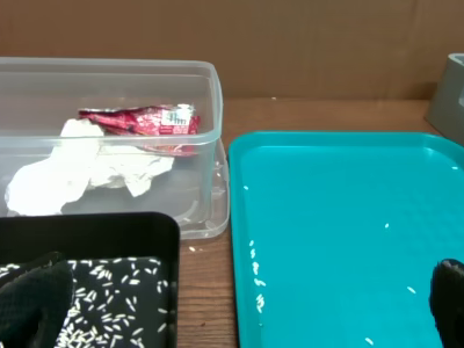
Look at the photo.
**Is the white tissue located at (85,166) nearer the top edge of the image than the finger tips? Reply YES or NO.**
YES.

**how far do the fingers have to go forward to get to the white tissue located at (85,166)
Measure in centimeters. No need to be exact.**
Roughly 18 cm.

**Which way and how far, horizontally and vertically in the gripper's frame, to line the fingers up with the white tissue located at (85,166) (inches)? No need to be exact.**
Move the gripper 5 in left and 3 in down.

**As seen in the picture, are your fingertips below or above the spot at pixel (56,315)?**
In the picture, the fingertips are above the spot at pixel (56,315).

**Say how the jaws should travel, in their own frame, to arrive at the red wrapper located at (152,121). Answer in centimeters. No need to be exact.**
Measured from the fingertips in the gripper's frame, the red wrapper located at (152,121) lies 12 cm left, 10 cm down and 34 cm forward.

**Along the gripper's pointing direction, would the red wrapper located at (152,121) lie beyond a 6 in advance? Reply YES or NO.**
YES.

